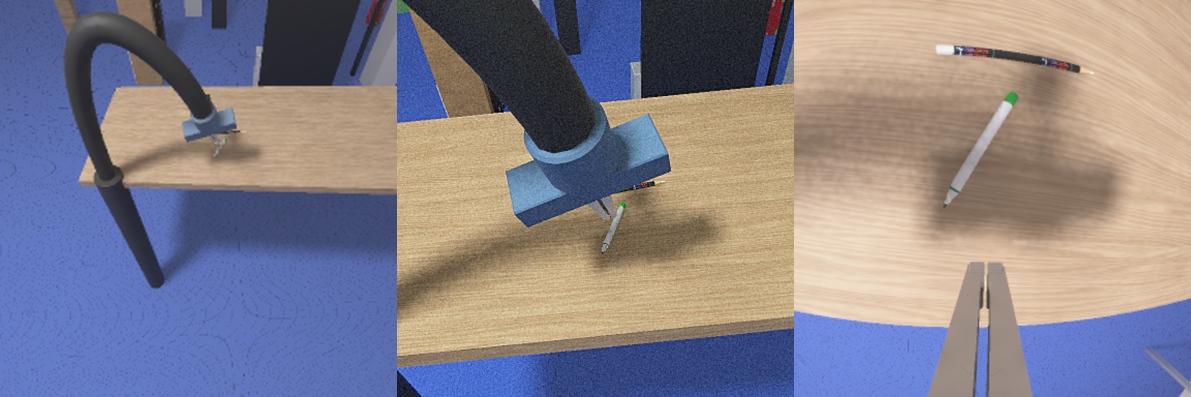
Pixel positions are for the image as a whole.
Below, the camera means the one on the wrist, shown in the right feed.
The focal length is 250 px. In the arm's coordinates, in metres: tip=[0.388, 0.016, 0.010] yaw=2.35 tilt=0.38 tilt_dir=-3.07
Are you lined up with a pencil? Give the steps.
Pencil: pixel (1009, 56)
Going straight down, the gripper lands at: (958, 221)
Error right in the image ~ 0.032 m
Error up in the image ~ 0.123 m
Image right, in the arm's axes = (cos(yaw), sin(yaw)) = (cos(2.35), sin(2.35)) = (-0.703, 0.711)
Image up, in the arm's axes = (-sin(yaw), cos(yaw)) = (-0.711, -0.703)
Move = error right * image right + error up * image up = 0.032 * (-0.703, 0.711) + 0.123 * (-0.711, -0.703) = (-0.110, -0.064) m
Target = tip + move = (0.388, 0.016) + (-0.110, -0.064) = (0.278, -0.048) m
Distance to move = sqrt((-0.110)**2 + (-0.064)**2) = 0.127 m
Lined up (within 0.02 m)? 0.127 >= 0.02, so no
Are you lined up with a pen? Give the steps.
Pen: pixel (981, 146)
Going straight down, the gripper lands at: (958, 221)
Error right in the image ~ 0.013 m
Error up in the image ~ 0.055 m
Image right, in the arm's axes = (cos(yaw), sin(yaw)) = (cos(2.35), sin(2.35)) = (-0.703, 0.711)
Image up, in the arm's axes = (-sin(yaw), cos(yaw)) = (-0.711, -0.703)
Move = error right * image right + error up * image up = 0.013 * (-0.703, 0.711) + 0.055 * (-0.711, -0.703) = (-0.048, -0.029) m
Target = tip + move = (0.388, 0.016) + (-0.048, -0.029) = (0.340, -0.013) m
Distance to move = sqrt((-0.048)**2 + (-0.029)**2) = 0.056 m
Lined up (within 0.02 m)? 0.056 >= 0.02, so no
